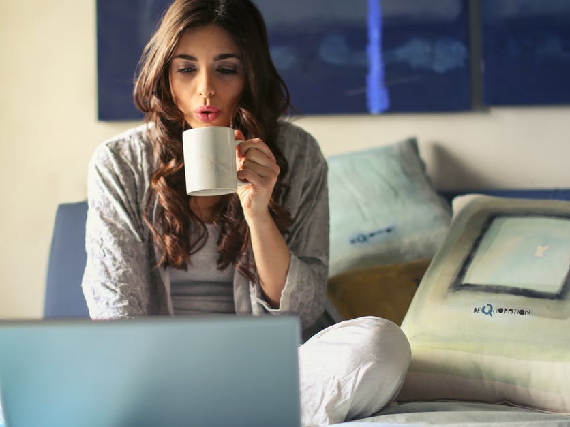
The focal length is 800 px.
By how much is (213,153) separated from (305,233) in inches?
22.3

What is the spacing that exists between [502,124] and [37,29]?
1.48 metres

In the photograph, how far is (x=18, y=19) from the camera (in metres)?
2.53

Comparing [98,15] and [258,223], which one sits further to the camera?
[98,15]

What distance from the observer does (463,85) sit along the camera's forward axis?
238 cm

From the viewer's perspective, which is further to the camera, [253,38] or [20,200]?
[20,200]

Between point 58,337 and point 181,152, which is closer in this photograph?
point 58,337

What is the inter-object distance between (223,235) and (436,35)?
103cm

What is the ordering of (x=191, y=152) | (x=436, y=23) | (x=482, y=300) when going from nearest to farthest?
(x=191, y=152) → (x=482, y=300) → (x=436, y=23)

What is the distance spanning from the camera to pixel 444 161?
2.42 m

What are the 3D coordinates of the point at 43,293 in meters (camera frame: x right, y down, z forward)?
(-0.78, 0.26, 2.56)

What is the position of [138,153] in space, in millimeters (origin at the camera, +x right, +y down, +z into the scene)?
(-329, -134, 1781)

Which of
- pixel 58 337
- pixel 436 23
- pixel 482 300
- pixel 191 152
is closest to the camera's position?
pixel 58 337

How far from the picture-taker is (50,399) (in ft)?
2.72

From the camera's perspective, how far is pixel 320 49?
7.92 ft

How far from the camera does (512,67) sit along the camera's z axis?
93.4 inches

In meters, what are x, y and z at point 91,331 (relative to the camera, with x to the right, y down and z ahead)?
(-0.19, 0.12, 0.79)

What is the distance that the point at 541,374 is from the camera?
56.2 inches

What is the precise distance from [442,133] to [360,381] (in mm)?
1319

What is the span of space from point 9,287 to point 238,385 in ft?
6.38

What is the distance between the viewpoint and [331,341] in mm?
1337

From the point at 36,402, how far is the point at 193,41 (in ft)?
3.30

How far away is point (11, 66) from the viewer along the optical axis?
254cm
